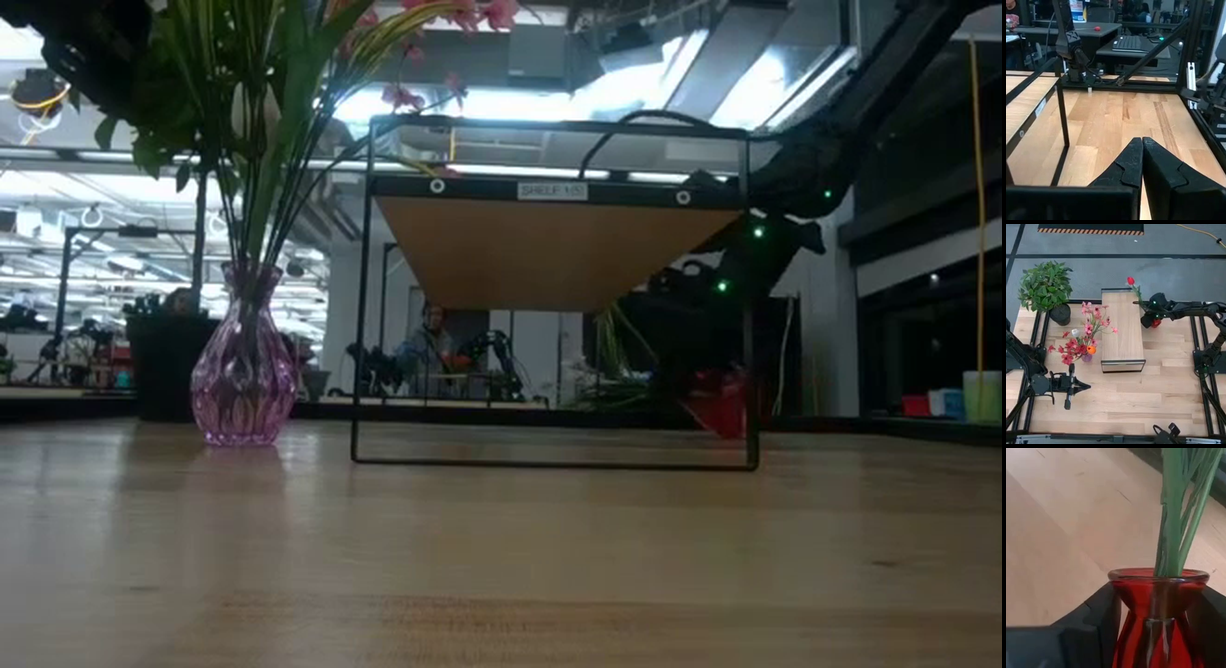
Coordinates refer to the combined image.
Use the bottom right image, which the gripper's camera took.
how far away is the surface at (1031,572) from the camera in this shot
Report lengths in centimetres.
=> 12.8 centimetres
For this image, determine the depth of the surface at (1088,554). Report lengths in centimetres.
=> 12.6 centimetres
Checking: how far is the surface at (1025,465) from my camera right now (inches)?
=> 5.7 inches
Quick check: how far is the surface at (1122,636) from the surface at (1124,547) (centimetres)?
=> 5.5 centimetres
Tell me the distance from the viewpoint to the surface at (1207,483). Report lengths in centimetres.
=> 9.9 centimetres
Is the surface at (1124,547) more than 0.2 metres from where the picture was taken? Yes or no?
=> no
